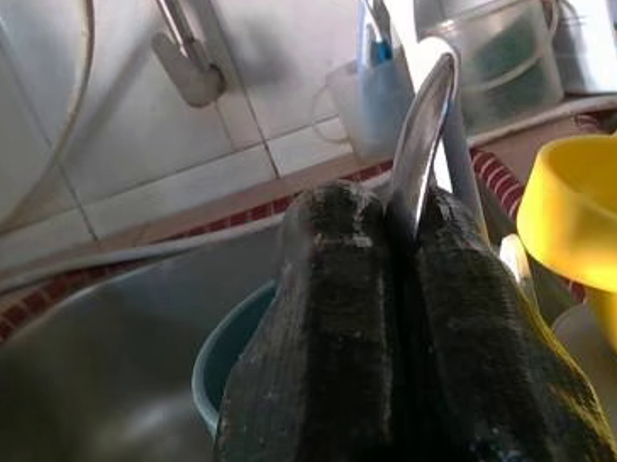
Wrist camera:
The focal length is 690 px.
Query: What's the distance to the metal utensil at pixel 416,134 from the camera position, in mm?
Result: 92 mm
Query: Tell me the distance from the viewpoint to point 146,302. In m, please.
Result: 0.596 m
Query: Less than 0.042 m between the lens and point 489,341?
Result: Nope
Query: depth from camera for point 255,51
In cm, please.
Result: 60.4 cm
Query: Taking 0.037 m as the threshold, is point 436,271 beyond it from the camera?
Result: Yep
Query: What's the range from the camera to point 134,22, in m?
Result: 0.595 m
